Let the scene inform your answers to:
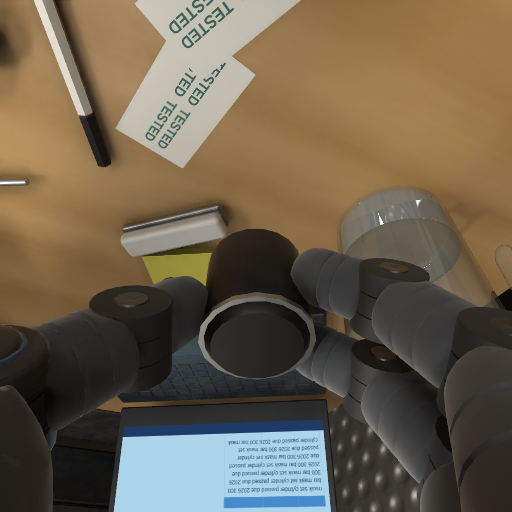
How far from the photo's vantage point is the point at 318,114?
12.03 inches

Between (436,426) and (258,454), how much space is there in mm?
568

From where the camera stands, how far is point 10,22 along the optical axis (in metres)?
0.261

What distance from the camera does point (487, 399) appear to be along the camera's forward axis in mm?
69

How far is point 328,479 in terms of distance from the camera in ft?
1.914

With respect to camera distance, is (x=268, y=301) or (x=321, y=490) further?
(x=321, y=490)

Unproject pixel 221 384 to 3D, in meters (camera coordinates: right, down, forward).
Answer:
(-0.052, 0.193, 0.612)

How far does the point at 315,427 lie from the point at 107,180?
473mm

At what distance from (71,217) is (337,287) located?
329 mm

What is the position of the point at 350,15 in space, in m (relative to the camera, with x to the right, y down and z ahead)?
(0.059, -0.151, 0.256)

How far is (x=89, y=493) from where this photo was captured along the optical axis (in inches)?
53.03

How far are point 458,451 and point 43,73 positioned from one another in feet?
1.068

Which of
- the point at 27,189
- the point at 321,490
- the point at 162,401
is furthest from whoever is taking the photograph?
the point at 162,401

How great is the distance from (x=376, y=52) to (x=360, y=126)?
5.5cm

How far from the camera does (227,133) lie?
12.53 inches

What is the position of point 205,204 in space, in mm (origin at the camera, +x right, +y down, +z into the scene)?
(-46, -47, 372)

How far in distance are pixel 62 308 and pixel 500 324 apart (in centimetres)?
50.3

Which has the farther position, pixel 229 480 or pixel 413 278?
pixel 229 480

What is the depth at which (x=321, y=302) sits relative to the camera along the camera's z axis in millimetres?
136

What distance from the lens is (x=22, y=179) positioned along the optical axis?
1.116 feet

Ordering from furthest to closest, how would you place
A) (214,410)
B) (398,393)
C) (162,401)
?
(162,401), (214,410), (398,393)

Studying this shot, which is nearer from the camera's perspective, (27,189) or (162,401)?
(27,189)

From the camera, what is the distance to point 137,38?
0.267 meters
